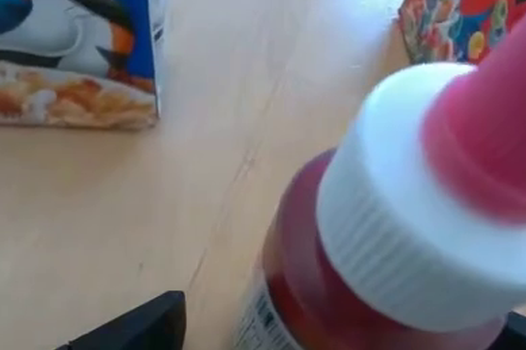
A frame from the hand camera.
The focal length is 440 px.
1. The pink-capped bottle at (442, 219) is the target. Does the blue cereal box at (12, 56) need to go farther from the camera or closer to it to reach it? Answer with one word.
Closer
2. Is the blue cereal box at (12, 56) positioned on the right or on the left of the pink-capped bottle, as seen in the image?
Left
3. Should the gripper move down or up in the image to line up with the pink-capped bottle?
Up
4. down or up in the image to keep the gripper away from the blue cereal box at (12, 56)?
Down
